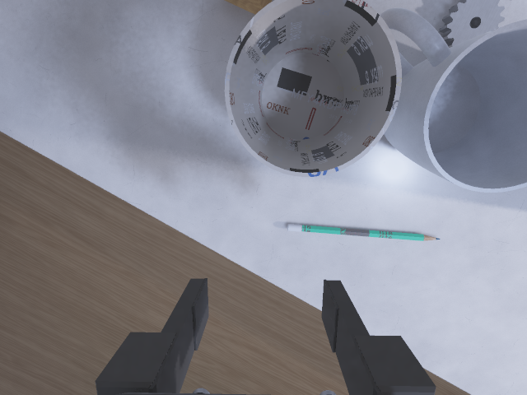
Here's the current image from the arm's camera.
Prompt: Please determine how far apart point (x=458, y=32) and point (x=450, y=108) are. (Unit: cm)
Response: 5.2 centimetres

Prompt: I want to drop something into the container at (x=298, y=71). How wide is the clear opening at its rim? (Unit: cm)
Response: 7.8 centimetres

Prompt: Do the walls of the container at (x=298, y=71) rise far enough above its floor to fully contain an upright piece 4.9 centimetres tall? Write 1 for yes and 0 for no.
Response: 1

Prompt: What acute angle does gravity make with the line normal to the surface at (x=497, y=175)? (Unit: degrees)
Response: 89 deg

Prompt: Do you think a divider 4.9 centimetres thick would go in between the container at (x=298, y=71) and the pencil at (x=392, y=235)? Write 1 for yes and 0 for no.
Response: 1

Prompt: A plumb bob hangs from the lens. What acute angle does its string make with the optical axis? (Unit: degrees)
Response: 21 deg

